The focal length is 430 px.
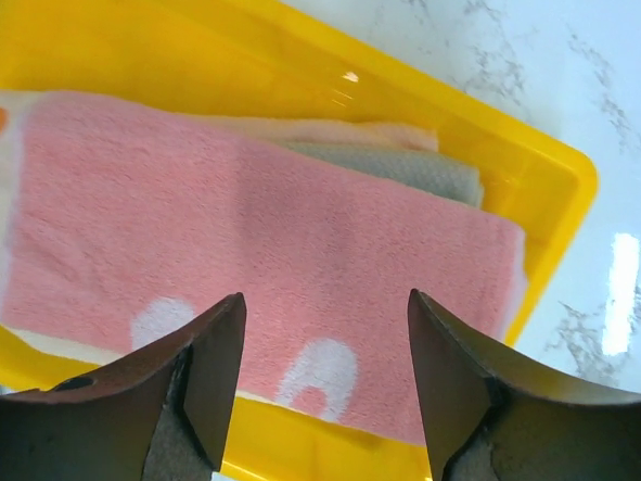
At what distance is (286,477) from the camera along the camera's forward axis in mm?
244

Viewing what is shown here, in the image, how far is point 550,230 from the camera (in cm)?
22.5

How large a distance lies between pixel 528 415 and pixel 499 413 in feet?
0.036

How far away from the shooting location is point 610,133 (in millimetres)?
275

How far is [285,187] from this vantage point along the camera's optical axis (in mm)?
207

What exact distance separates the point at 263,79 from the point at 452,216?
0.146 meters

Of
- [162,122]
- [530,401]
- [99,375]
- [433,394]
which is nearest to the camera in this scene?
[530,401]

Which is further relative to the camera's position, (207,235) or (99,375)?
(207,235)

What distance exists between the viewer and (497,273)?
21.0 cm

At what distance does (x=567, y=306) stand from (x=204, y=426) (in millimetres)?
276

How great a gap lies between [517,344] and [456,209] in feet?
0.473

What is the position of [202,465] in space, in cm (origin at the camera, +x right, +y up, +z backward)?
(-2.8, -5.4, -10.1)

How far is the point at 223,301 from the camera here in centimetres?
13.5

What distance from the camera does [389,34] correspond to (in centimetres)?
26.8

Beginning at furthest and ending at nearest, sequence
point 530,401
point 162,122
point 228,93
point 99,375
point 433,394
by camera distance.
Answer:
1. point 228,93
2. point 162,122
3. point 433,394
4. point 99,375
5. point 530,401

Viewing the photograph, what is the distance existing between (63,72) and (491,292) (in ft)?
0.930

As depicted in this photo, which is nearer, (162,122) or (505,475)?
(505,475)

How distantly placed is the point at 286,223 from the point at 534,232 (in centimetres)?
13.8

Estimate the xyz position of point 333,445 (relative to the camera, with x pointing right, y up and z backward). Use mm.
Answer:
(8, -134, -273)

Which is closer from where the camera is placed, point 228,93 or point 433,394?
point 433,394

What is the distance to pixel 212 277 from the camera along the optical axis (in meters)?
0.218

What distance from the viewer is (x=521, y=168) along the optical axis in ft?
0.785

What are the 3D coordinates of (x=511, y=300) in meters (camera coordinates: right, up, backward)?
(0.097, -0.030, -0.213)
